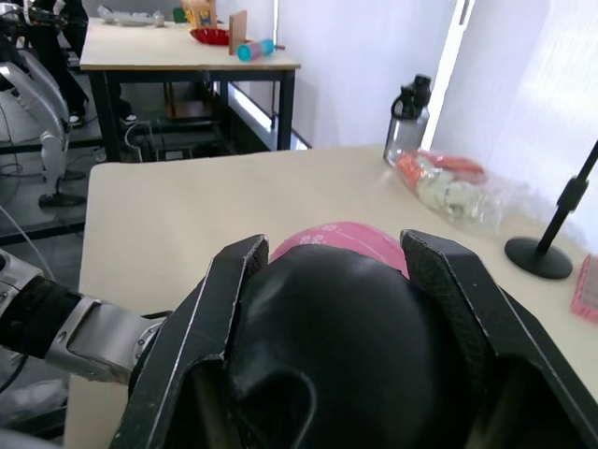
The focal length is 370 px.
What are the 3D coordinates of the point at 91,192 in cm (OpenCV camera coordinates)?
(-39.3, -5.6, 67.1)

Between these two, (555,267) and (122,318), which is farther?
(555,267)

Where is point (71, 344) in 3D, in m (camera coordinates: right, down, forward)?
(-0.185, 0.098, 0.288)

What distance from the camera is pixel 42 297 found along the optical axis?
0.293 m

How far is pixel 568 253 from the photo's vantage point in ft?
2.077

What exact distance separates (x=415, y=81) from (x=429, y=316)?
2.764 ft

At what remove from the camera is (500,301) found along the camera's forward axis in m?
0.061

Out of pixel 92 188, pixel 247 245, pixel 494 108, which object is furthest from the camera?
pixel 494 108

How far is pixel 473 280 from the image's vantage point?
66 millimetres

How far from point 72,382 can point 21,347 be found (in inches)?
3.95

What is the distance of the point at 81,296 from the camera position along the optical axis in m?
0.313

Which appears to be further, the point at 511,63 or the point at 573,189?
the point at 511,63

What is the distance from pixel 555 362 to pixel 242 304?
53 millimetres

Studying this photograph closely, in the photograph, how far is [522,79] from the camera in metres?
0.780

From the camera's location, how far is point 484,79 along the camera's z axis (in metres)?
0.863

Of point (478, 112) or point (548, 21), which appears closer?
point (548, 21)

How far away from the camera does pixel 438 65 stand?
1.007m

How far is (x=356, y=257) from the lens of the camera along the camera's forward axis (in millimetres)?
72

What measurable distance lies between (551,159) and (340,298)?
0.859m

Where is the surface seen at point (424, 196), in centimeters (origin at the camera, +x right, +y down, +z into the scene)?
(24.0, -4.9, 70.9)

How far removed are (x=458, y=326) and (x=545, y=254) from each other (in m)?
0.657

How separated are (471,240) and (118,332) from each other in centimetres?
56.8

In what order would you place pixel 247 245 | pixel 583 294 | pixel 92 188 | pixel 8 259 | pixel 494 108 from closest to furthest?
1. pixel 247 245
2. pixel 8 259
3. pixel 583 294
4. pixel 92 188
5. pixel 494 108
